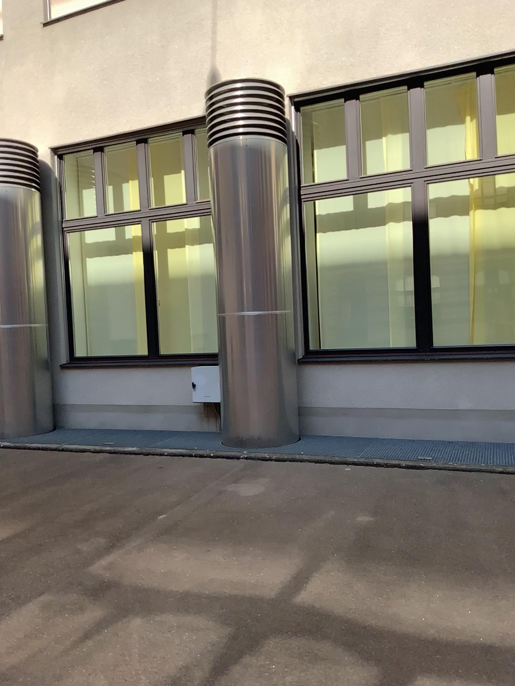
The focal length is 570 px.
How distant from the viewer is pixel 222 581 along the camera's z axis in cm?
289

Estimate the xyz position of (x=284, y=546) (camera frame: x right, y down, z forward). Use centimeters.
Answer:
(15, 118, 327)

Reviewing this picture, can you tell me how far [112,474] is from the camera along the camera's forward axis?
490 cm

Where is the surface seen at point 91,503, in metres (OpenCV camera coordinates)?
(-1.23, 1.19, 4.18)

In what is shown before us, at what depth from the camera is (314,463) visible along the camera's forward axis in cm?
490

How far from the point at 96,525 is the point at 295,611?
1707 mm

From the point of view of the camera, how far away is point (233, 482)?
452 centimetres

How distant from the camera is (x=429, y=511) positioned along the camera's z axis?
12.0ft

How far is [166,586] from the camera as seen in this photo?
2869 mm

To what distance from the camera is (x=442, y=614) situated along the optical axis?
98.6 inches

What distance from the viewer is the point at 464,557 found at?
3.02 m

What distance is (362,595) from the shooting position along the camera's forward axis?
8.81 feet

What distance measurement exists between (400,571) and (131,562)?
4.75 ft

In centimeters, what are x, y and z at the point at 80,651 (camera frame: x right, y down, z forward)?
(-73, 128, 235)
